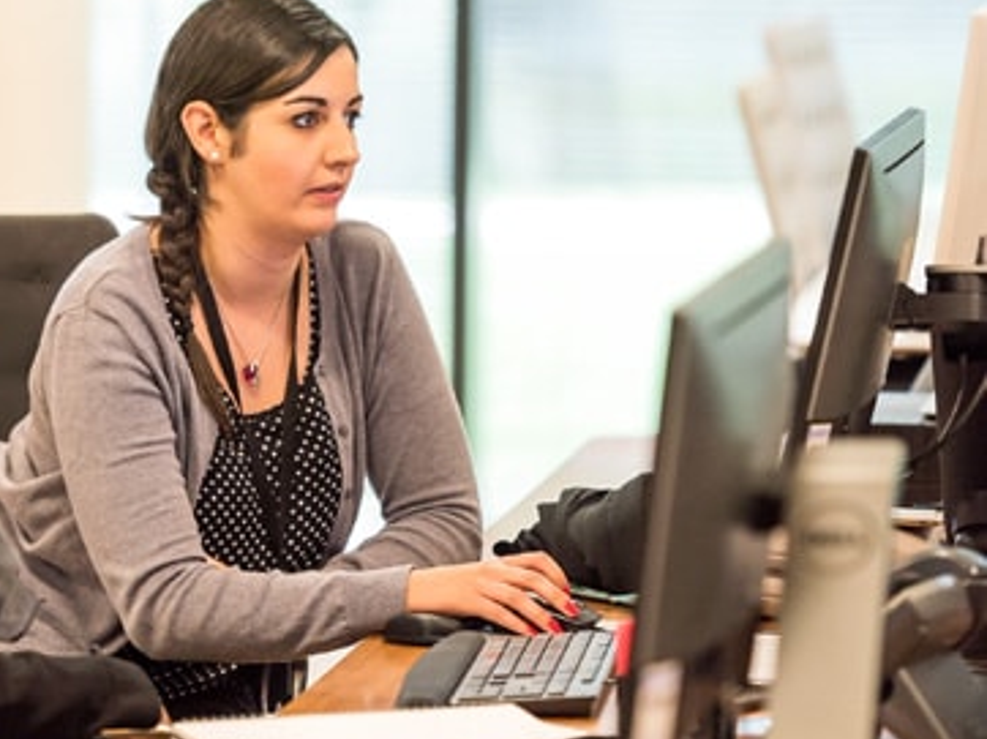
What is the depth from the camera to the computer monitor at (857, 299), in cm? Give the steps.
Edges: (909, 108), (834, 429)
Actual size across the view ~ 31.9 cm
Size in the image = sqrt((909 - 834)**2 + (429 - 108)**2) = 330 px
Focal length ~ 4580 px
Depth = focal length * actual size / size in the image = 4580 * 31.9 / 330 = 442.7 cm
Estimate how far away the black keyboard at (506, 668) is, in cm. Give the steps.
Edges: (407, 671), (614, 677)
Actual size across the view ~ 19.8 cm
Size in the image = sqrt((614 - 407)**2 + (677 - 671)**2) = 207 px
Depth = focal length * actual size / size in the image = 4580 * 19.8 / 207 = 438.1 cm
